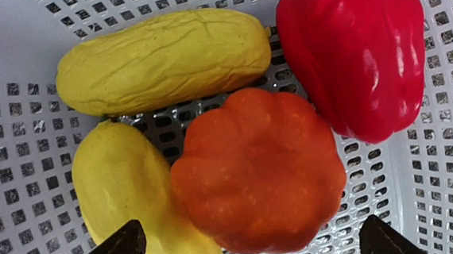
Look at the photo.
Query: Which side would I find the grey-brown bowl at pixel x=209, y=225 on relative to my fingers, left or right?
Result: This image doesn't seem to have a grey-brown bowl in it.
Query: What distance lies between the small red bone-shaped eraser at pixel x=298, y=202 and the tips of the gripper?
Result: I can't find the small red bone-shaped eraser in this picture.
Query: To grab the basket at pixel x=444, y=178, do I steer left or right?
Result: Going by the photo, right.
